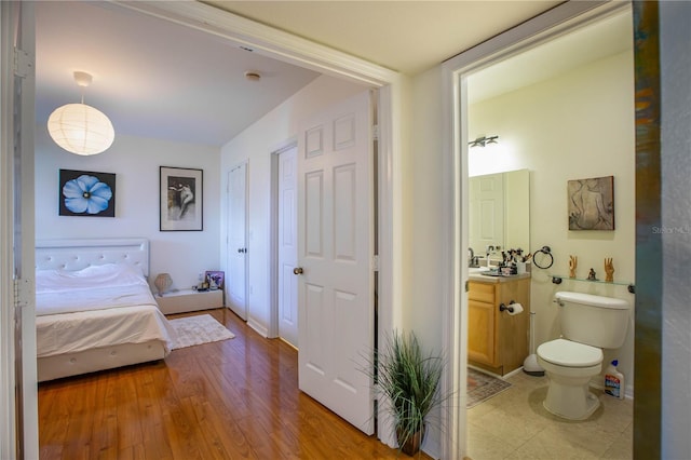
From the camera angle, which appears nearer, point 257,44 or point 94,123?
point 257,44

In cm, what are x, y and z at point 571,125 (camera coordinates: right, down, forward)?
(181, -83, 274)

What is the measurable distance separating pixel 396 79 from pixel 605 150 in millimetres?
1767

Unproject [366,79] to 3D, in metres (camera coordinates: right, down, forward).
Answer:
(0.12, -0.83, 1.88)

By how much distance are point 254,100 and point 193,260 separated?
293cm

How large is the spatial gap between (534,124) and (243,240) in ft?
11.5

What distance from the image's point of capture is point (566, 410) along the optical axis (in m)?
2.25

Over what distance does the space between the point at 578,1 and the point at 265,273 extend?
336 cm

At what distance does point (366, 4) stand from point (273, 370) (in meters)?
2.73

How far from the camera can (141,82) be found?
9.57 feet

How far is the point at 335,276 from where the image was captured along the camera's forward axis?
2238 millimetres

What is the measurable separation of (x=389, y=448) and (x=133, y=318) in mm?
2342

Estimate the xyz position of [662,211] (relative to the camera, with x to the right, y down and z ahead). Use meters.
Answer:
(0.25, -0.02, 0.27)

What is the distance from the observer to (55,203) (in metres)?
4.32

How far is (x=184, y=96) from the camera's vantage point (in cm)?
325

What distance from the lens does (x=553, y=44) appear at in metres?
2.30

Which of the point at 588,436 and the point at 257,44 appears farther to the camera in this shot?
the point at 588,436

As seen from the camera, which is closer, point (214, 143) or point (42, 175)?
point (42, 175)

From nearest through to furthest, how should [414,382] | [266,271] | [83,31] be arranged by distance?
1. [414,382]
2. [83,31]
3. [266,271]

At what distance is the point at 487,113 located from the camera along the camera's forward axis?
333 centimetres

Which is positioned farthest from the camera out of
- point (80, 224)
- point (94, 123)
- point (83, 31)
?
point (80, 224)

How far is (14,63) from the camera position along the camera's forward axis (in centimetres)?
108

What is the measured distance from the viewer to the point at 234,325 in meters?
4.27
